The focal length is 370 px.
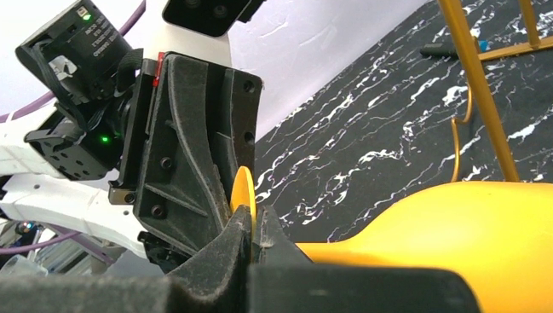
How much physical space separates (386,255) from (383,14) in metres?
0.696

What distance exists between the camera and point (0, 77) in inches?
23.84

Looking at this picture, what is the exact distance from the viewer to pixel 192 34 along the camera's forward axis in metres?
0.223

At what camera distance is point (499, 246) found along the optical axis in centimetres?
15.3

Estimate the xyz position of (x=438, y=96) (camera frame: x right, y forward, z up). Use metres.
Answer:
(0.237, 0.544, 0.087)

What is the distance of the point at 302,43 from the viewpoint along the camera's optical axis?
727 mm

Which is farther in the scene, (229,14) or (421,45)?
(421,45)

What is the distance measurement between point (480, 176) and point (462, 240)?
0.303m

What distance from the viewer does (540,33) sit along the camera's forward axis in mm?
511

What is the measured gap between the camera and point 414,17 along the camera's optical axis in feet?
2.383

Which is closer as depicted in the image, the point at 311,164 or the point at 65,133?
the point at 65,133

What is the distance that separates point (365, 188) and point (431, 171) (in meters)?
0.088

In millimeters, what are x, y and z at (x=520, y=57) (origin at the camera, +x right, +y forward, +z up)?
(332, 505, 135)

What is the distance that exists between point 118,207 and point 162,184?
288mm

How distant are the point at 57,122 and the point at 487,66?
54.4cm

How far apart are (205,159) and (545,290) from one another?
16.5 cm

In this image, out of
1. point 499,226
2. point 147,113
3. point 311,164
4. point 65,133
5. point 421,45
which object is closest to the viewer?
point 499,226

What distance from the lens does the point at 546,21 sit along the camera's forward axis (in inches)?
20.48

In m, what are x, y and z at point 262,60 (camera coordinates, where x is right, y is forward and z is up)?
(-0.026, 0.719, 0.183)

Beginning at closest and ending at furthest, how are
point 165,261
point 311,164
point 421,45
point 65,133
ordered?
point 65,133 < point 165,261 < point 311,164 < point 421,45

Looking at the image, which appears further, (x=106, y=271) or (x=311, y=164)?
(x=106, y=271)

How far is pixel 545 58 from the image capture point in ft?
1.571

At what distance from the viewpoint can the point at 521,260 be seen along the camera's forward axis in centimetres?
15.2
